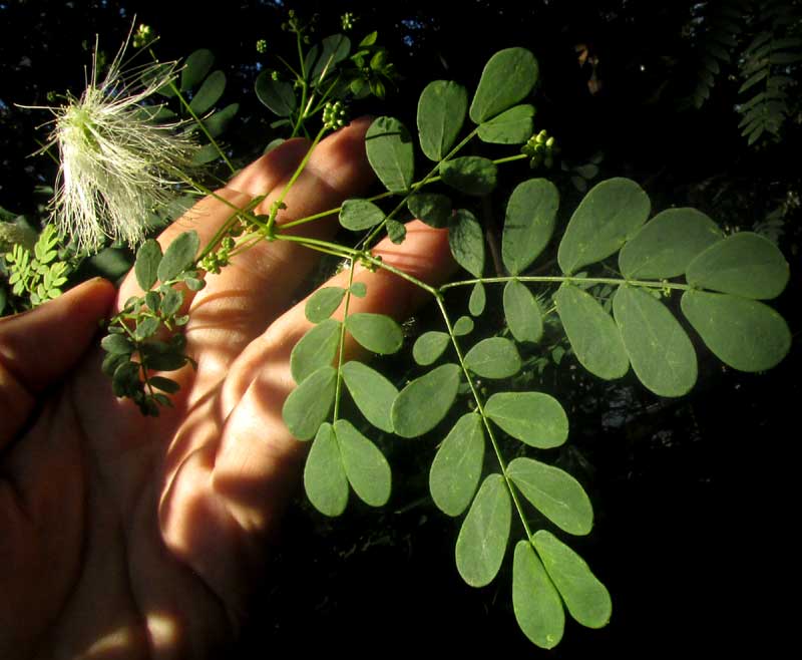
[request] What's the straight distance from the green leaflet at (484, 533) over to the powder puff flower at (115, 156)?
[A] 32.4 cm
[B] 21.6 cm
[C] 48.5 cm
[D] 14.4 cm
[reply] [D]
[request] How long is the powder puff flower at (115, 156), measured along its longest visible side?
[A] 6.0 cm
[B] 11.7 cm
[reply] [A]
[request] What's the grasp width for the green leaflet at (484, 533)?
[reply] 1.0 cm
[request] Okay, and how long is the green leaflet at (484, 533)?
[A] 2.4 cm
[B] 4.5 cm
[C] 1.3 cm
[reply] [A]
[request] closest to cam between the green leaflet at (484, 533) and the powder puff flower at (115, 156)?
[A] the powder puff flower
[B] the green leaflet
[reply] [B]
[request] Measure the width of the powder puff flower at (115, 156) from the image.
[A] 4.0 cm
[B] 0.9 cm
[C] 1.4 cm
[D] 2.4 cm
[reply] [A]
